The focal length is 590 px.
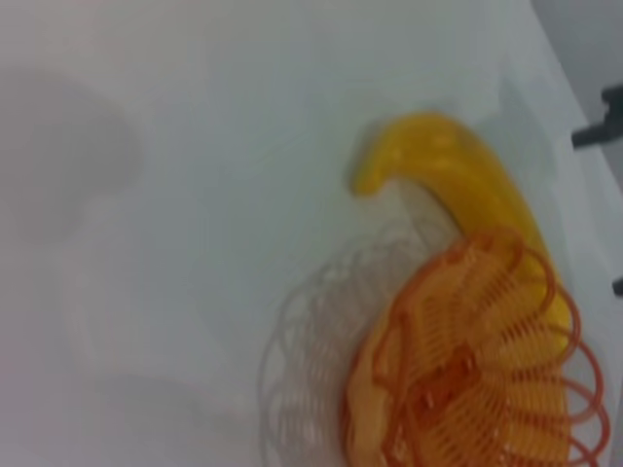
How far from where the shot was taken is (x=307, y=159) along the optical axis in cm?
27.1

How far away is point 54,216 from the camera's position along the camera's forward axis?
0.174 m

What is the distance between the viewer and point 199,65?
24.0 cm

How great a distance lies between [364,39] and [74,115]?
0.676 feet

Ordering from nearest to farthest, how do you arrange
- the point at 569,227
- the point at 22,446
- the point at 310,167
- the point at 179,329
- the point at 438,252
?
the point at 22,446 < the point at 179,329 < the point at 310,167 < the point at 438,252 < the point at 569,227

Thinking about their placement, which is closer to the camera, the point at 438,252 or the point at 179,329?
the point at 179,329

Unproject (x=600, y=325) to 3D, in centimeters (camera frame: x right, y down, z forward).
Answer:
(23.5, 7.1, 47.7)

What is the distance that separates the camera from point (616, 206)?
0.624 metres

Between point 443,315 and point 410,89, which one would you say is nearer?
point 443,315

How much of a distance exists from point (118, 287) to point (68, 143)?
48 millimetres

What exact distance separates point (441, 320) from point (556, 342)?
0.236ft

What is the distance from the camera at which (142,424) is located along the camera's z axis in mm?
172

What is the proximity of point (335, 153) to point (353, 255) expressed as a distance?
0.053 meters

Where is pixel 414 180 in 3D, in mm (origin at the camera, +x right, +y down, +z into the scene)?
(62, -32, 334)

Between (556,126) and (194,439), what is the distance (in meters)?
0.497

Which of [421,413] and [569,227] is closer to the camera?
[421,413]

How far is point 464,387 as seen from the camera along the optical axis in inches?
11.11

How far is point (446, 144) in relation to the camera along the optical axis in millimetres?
310

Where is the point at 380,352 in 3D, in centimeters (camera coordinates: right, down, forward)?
(2.6, 4.0, 20.3)

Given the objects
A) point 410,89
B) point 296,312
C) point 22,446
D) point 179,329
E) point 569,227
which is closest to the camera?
point 22,446

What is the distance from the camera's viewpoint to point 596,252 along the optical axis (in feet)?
1.730

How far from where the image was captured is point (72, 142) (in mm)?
186

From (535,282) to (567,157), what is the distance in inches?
11.59
